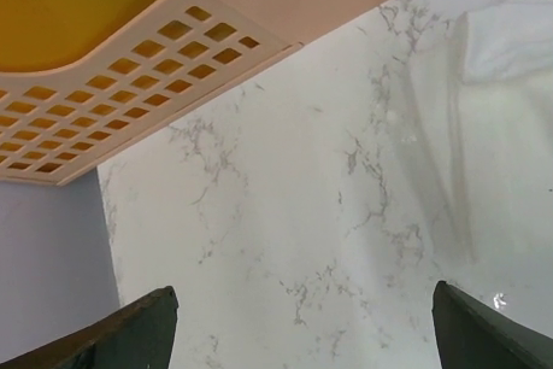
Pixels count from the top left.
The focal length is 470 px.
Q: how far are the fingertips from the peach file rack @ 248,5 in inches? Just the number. 6
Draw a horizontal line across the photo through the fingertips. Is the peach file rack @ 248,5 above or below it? above
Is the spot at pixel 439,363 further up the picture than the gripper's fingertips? no
